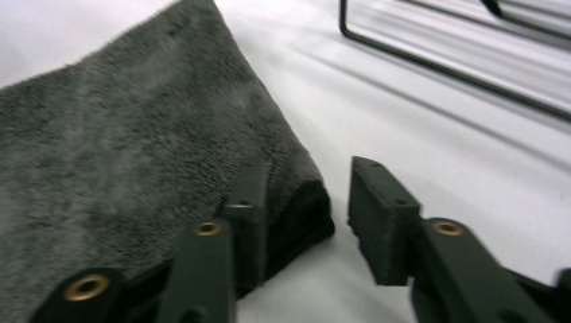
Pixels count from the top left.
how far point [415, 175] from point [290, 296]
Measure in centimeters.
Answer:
7.5
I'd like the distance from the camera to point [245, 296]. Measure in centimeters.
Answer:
11.3
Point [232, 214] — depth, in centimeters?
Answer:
7.2
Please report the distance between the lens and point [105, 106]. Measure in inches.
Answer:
5.8
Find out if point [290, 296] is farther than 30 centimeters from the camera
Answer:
no
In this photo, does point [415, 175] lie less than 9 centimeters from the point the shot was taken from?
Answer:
no
